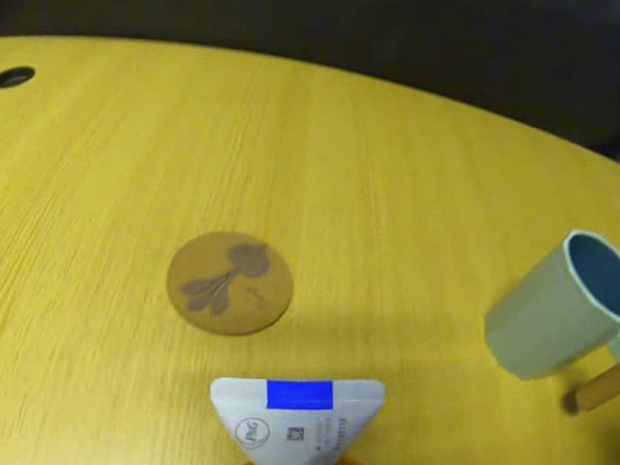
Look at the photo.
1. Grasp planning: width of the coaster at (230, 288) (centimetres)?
7.8 cm wide.
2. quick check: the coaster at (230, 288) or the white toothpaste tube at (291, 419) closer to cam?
Going with the white toothpaste tube.
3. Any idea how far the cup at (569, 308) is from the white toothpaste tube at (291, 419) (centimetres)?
Somewhere around 18.1 cm.
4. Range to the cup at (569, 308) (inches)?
I'd estimate 8.6 in.
